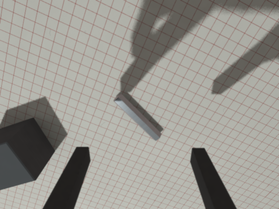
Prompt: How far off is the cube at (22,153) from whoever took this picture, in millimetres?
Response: Around 158 millimetres.

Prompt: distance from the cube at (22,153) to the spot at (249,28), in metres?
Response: Around 0.199 metres.

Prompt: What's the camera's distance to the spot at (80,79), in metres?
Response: Around 0.167 metres.

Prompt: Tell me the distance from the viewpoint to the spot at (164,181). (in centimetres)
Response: Around 21.1 centimetres.

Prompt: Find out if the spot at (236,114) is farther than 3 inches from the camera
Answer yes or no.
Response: Yes.

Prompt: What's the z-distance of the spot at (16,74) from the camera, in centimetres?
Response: Around 16.6 centimetres.

